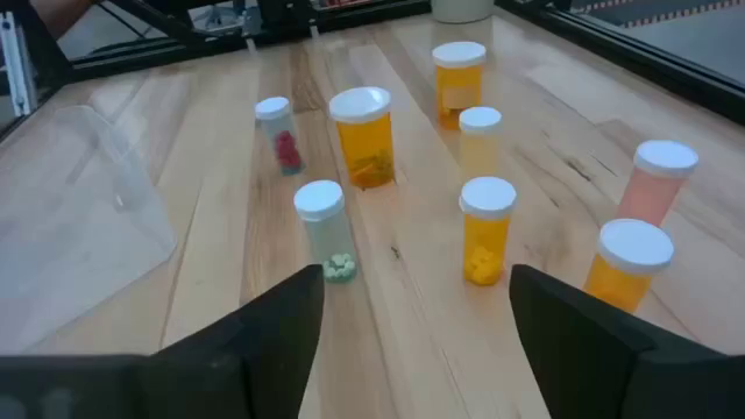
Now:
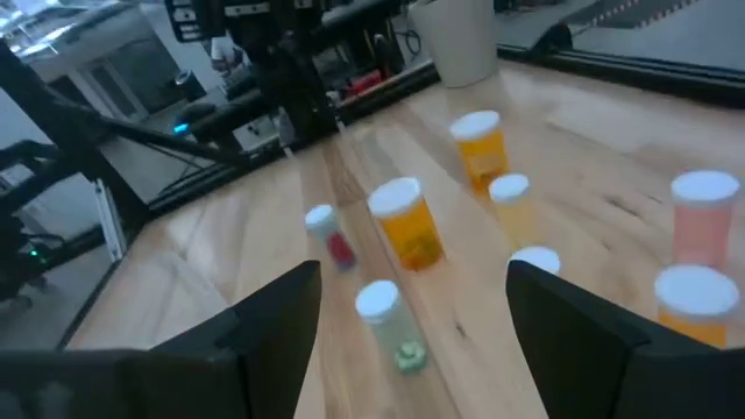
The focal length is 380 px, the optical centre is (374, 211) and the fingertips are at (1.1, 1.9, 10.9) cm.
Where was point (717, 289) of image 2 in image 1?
[658, 243]
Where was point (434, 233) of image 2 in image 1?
[390, 155]
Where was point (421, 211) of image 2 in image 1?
[383, 126]
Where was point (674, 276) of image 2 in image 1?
[619, 228]
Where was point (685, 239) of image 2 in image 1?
[635, 198]
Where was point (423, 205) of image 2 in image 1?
[386, 121]
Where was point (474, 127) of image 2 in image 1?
[459, 54]
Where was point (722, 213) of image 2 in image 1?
[673, 184]
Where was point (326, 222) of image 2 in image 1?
[279, 116]
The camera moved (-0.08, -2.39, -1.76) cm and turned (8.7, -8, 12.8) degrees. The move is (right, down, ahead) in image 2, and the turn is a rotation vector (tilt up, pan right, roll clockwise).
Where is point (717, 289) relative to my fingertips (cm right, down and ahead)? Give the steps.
In image 1: (658, 243)
Lens distortion: small
Without the rotation = (658, 243) rotated by (-8.7, 8, -12.8) degrees = (762, 230)
Shift in y = 230 - 289 = -59 px
Pixels from centre = 230 - 211 = 19 px
Depth = (focal length · move down - pixels from centre · move ahead) / shift = (380 · (-2.39) - 19 · (-1.76)) / (-59) = (-908.2 - (-33.44)) / (-59) = -874.76 / (-59) = 14.8 cm
Right of the camera ≈ 13.6 cm
Down from the camera ≈ 3.1 cm
Offset = (right, down, depth) - fingertips = (13.6, 3.1, 14.8) - (1.1, 1.9, 10.9) = (12.5, 1.2, 3.9) cm
Is that point where the fingertips would close? no
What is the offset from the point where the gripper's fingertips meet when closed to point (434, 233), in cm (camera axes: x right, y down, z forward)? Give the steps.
In image 1: (390, 155)
Lens distortion: small
Without the rotation = (390, 155) rotated by (-8.7, 8, -12.8) degrees = (436, 204)
Shift in y = 204 - 233 = -29 px
Pixels from centre = 204 - 211 = -7 px
Depth = (focal length · move down - pixels from centre · move ahead) / shift = (380 · (-2.39) - (-7) · (-1.76)) / (-29) = (-908.2 - 12.32) / (-29) = -920.52 / (-29) = 31.7 cm
Right of the camera = (x - centre x) · depth / focal length = (434 - 374) · 31.7 / 380 = 5.0 cm
Down from the camera = (y - centre y) · depth / focal length = (233 - 211) · 31.7 / 380 = 1.8 cm
Offset = (right, down, depth) - fingertips = (5.0, 1.8, 31.7) - (1.1, 1.9, 10.9) = (3.9, -0.1, 20.8) cm
Is that point where the fingertips would close? no
